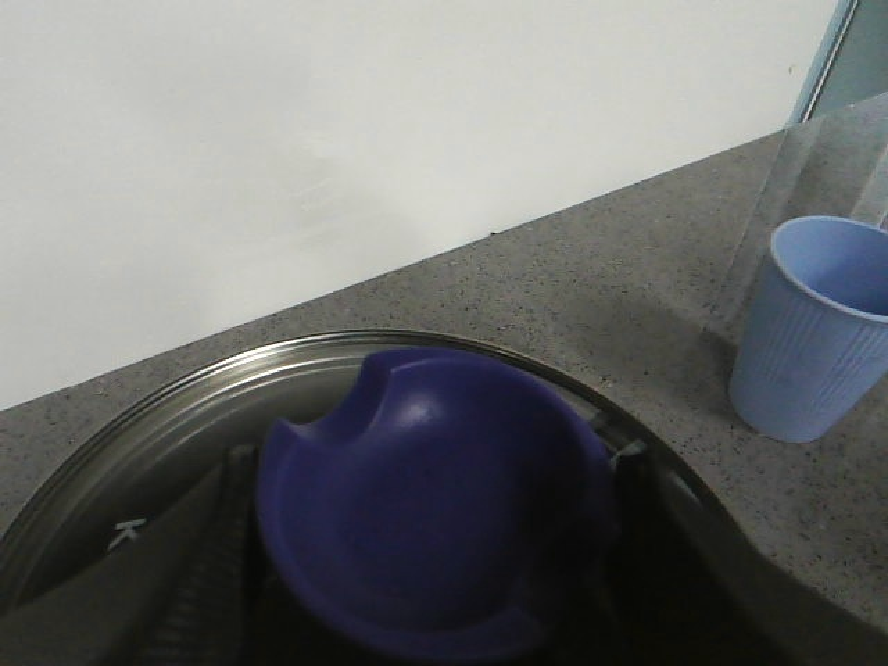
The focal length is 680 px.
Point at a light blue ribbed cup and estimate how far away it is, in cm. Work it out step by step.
Location: (812, 354)
Opposite edges: (791, 441), (850, 221)
Size in pixels = sqrt((850 - 791)^2 + (441 - 221)^2) = 228 px
Physical size: about 12.3 cm
Distance = focal length * physical size / size in pixels = 680 * 12.3 / 228 = 36.7 cm
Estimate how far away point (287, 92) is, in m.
0.350
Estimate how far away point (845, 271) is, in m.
0.374
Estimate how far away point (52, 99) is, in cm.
29.0
